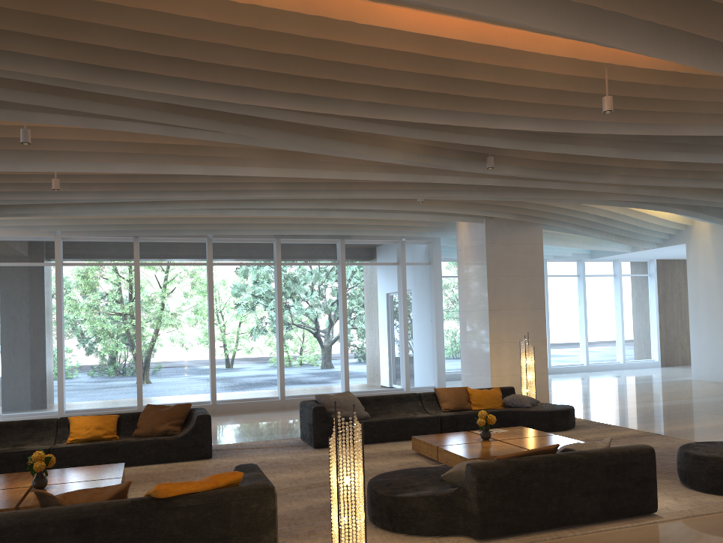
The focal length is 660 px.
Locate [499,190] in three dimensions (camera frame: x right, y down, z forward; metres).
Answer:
(2.05, -1.19, 9.92)

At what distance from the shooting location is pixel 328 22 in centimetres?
517

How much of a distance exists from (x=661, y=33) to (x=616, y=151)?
299 centimetres

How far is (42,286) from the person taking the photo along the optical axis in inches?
495

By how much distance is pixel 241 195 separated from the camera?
940 centimetres

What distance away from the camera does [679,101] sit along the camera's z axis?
661 cm

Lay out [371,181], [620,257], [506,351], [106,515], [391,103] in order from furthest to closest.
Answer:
[620,257] > [506,351] > [371,181] > [391,103] > [106,515]

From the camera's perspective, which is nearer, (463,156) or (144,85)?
(144,85)

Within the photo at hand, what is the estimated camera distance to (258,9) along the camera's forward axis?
4.95 metres

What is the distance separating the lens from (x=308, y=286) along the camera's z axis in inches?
556

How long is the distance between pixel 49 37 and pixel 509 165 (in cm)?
542

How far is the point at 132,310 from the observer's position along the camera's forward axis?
13.0 m

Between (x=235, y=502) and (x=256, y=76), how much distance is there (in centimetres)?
328

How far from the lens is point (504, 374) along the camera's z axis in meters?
12.4

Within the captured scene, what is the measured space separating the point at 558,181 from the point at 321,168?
3.47 m

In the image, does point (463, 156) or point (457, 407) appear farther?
point (457, 407)

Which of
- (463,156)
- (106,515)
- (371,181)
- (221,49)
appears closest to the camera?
(106,515)

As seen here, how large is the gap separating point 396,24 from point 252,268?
9.15 meters

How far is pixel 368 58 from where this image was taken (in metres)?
5.47

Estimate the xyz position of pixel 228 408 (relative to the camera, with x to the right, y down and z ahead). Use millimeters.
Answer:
(-2643, 2728, 13183)

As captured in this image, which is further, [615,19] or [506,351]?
[506,351]

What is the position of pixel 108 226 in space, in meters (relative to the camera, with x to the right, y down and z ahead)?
(-4.71, -0.82, 12.54)

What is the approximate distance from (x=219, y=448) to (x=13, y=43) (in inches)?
238
